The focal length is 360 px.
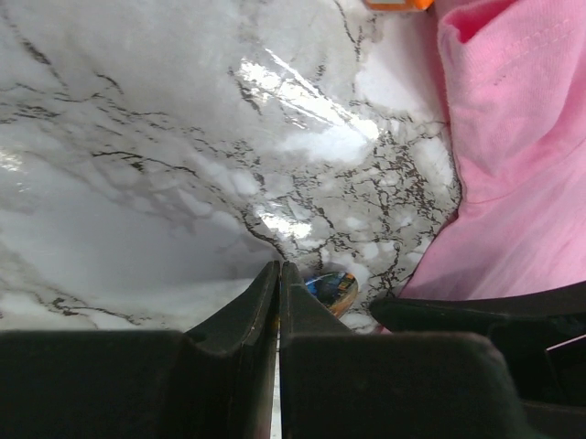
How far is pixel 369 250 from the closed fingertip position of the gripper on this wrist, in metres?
0.048

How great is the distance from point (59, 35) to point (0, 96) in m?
0.021

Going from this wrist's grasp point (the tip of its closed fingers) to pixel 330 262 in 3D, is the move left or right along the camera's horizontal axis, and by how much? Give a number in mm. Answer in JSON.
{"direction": "right", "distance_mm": 23}

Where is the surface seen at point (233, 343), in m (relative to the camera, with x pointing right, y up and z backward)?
(-0.012, -0.023, -0.068)

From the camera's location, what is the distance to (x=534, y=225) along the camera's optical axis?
0.223 meters

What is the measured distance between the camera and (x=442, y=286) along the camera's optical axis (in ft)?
0.695

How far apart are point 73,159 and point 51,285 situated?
1.77 inches

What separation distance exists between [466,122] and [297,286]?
89 millimetres

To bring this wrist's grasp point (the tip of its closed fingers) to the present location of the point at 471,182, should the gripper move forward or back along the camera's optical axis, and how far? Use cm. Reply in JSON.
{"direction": "forward", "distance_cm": 2.0}

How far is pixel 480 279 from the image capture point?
8.93 inches

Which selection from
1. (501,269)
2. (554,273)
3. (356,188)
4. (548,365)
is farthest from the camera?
(554,273)

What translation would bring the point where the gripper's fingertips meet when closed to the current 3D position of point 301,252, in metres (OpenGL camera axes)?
(0.009, 0.006, -0.006)

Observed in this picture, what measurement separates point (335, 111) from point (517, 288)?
0.211 metres

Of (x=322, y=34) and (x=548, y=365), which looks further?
(x=548, y=365)

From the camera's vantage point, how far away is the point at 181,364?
0.035 m

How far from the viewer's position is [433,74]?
137 mm

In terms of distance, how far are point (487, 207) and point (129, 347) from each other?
0.612ft

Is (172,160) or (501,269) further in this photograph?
(501,269)

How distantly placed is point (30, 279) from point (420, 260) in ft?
0.566

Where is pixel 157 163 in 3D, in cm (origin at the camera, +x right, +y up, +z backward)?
(-4.3, 1.9, -11.1)

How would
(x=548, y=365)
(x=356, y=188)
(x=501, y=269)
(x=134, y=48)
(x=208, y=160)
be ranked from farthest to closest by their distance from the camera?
(x=501, y=269), (x=548, y=365), (x=356, y=188), (x=208, y=160), (x=134, y=48)

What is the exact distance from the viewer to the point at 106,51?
92 millimetres

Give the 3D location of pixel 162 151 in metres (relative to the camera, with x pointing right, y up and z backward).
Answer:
(-0.041, 0.022, -0.110)

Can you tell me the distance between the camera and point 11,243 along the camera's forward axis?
0.105 meters

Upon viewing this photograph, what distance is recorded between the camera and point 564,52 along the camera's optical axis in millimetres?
109

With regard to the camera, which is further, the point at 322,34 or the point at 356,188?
the point at 356,188

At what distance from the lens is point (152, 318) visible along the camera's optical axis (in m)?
0.140
